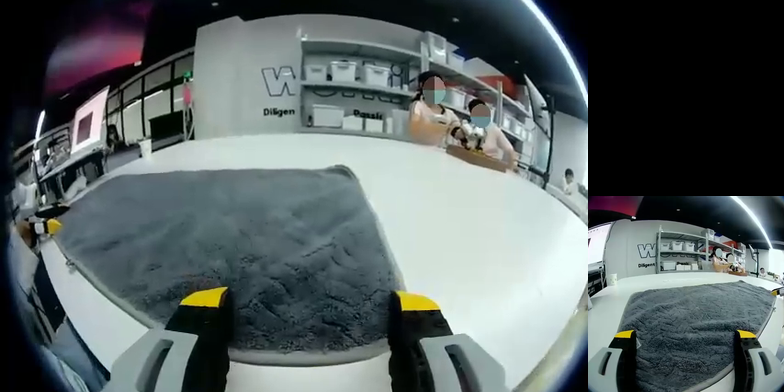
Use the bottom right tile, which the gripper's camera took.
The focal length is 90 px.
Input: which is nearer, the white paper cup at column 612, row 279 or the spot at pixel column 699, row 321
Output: Looks like the spot at pixel column 699, row 321.
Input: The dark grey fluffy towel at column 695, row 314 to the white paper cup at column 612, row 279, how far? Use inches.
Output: I'd say 26.1in.
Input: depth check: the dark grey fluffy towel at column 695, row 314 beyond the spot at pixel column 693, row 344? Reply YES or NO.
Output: YES
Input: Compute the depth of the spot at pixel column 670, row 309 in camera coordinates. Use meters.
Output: Around 0.182m.
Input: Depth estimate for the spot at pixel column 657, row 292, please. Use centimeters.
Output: The depth is 29.6cm.
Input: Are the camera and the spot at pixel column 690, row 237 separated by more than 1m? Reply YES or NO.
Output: YES
